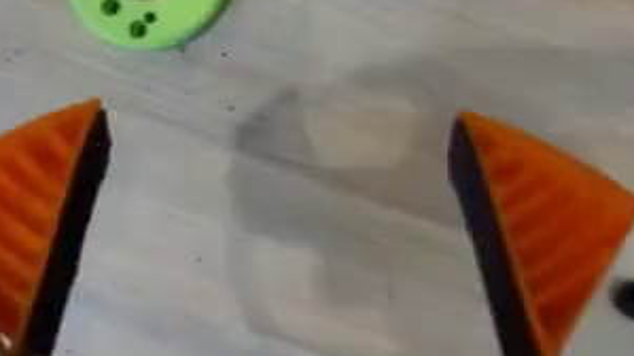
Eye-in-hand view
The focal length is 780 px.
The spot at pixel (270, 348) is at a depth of 44 centimeters.
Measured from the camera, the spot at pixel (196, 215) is 43 centimeters away.
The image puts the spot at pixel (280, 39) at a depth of 42 centimeters.
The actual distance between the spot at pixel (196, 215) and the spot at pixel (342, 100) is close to 10 centimeters.
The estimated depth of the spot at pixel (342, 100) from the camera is 42 centimeters.
